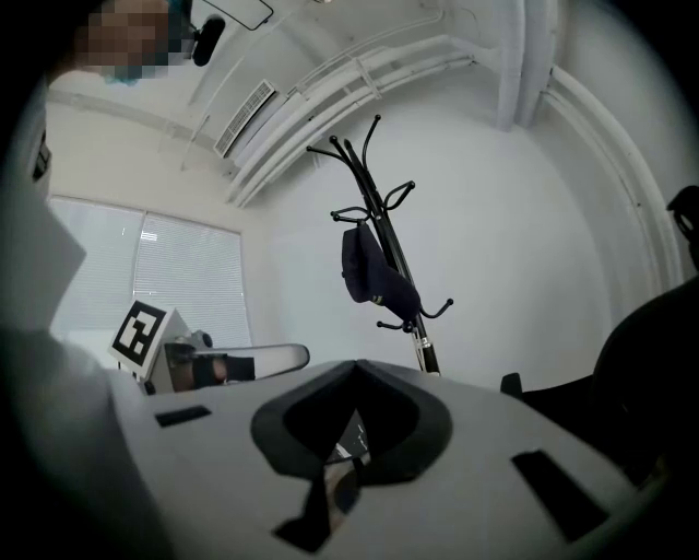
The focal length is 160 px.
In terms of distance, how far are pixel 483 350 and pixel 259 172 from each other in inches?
97.47

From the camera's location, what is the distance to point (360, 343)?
1152mm

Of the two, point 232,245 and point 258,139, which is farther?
point 232,245

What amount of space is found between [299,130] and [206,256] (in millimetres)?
1564

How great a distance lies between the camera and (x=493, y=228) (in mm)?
776

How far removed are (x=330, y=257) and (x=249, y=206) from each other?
1.550 metres

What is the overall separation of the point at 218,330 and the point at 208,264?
695 millimetres

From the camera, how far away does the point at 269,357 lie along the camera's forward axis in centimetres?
12.6

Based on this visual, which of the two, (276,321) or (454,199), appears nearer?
(454,199)

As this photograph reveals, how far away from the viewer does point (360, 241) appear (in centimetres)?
40.0

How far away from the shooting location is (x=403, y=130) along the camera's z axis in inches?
41.98

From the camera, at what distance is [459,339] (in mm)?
843

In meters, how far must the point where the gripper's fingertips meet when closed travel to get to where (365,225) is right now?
0.370

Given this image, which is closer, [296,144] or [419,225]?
[419,225]

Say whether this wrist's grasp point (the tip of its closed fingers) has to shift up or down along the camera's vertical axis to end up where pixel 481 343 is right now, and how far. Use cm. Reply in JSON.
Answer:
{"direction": "down", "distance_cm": 33.2}

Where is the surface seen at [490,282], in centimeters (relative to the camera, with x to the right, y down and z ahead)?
(78.4, 2.9, 77.7)

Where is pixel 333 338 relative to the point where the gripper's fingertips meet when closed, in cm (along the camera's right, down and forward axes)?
(-14.8, 43.5, 116.5)

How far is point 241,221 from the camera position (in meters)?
1.796

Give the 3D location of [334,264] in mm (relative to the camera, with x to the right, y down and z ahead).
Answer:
(-148, -110, 1334)

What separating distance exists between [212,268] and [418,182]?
2051 mm

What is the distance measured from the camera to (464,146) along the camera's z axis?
838 millimetres

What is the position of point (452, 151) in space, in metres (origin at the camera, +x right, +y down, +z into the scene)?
(0.701, -0.887, 0.885)

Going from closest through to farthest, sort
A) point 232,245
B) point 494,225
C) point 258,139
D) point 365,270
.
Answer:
1. point 365,270
2. point 494,225
3. point 258,139
4. point 232,245

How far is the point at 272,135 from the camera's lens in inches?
45.09

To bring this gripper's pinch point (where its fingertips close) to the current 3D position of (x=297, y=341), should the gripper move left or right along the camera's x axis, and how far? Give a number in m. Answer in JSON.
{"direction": "left", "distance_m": 0.518}

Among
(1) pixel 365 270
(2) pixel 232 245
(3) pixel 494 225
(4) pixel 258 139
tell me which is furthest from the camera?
(2) pixel 232 245

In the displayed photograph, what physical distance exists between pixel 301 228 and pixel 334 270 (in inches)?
24.54
